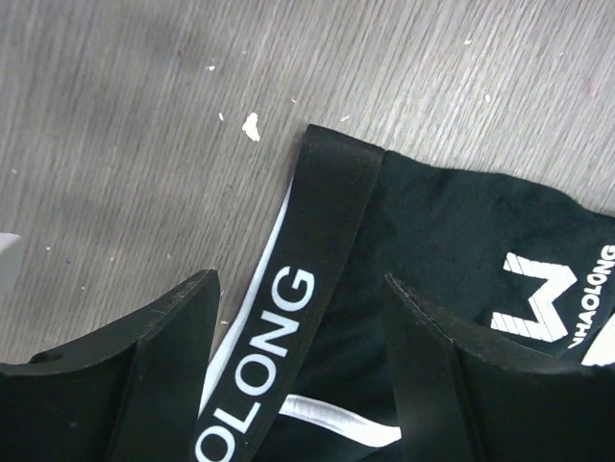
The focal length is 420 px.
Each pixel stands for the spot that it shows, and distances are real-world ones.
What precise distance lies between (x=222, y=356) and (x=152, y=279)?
0.146ft

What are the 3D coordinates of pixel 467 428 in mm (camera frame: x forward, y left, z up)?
(69, -27, -33)

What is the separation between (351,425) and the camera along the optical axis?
185 mm

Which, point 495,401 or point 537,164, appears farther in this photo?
point 537,164

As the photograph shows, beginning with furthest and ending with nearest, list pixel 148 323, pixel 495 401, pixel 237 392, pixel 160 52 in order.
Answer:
1. pixel 237 392
2. pixel 160 52
3. pixel 148 323
4. pixel 495 401

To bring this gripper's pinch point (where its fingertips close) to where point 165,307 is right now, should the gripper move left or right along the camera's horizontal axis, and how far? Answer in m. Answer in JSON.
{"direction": "left", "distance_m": 0.032}

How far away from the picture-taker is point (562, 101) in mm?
171

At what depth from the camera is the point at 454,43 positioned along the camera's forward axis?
0.540 ft

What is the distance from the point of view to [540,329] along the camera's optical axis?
0.185 m

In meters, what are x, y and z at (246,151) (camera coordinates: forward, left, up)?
(0.166, 0.024, 0.032)

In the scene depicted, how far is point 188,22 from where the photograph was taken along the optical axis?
0.513 ft

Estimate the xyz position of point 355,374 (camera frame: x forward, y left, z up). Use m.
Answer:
(0.182, -0.021, -0.063)

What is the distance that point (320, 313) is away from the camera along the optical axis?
17.6 cm

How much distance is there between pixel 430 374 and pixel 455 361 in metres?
0.016

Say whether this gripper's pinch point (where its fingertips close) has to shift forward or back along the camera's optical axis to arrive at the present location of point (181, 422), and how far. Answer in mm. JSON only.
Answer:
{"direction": "back", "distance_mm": 47}

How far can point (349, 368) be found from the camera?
18.1 centimetres

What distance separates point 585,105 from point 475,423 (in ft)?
0.528

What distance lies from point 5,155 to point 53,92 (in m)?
0.031

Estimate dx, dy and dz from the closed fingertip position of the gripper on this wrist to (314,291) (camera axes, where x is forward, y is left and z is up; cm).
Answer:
(2.5, -0.7, -0.6)

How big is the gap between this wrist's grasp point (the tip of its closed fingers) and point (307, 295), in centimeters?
2.7

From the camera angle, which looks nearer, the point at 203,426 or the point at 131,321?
the point at 131,321

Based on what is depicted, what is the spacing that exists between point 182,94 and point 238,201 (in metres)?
0.047

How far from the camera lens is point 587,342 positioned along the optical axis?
0.191 meters

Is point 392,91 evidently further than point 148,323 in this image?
Yes

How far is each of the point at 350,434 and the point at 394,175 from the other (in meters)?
0.116

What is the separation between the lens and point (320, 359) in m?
0.180

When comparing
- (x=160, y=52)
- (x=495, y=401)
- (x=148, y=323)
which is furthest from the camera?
(x=160, y=52)
